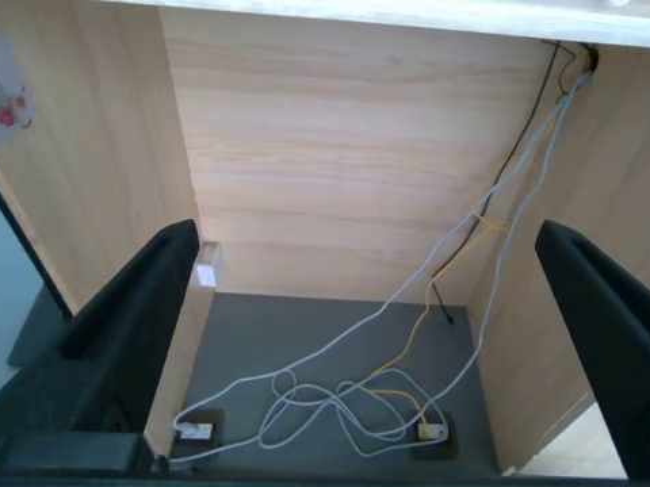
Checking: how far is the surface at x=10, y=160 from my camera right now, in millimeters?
486 millimetres
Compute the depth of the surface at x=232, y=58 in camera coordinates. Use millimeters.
890 millimetres
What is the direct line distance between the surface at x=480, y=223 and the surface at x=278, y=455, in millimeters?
744 millimetres
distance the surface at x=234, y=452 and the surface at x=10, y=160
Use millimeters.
838 millimetres
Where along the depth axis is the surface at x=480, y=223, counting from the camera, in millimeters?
1141 millimetres
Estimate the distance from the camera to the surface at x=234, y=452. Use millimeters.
1079 millimetres
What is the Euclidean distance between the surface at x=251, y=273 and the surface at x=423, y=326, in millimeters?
515 millimetres
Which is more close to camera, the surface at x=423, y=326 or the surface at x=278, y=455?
the surface at x=278, y=455
